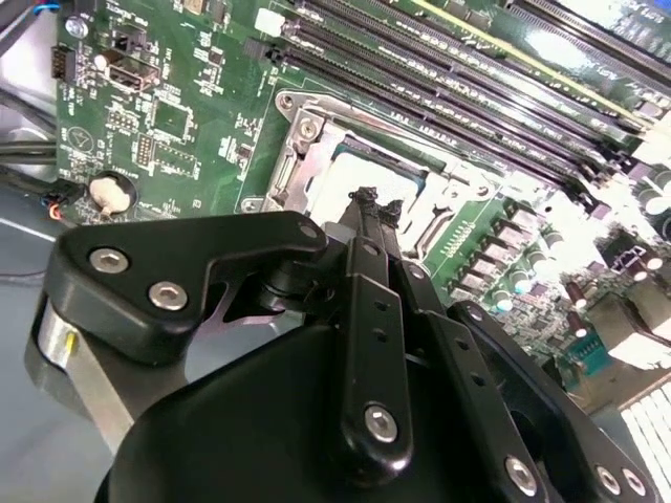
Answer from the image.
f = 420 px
Q1. The point at (531, 143) is how far from the camera?
A1. 16.8 cm

Q2. Can you tell if the cover at (296, 173) is more than 33 cm away from the camera?
A2. no

Q3. Determine the additional camera distance of the cpu at (351, 167) over the point at (187, 335).
A3. 10.8 cm

Q4. I'm trying to figure out if the point at (448, 155) or the point at (169, 351) is closer to the camera. Which?
A4. the point at (169, 351)

Q5. Is the point at (198, 39) nearer to the camera than the point at (478, 204), or the other way round?
A5. the point at (198, 39)

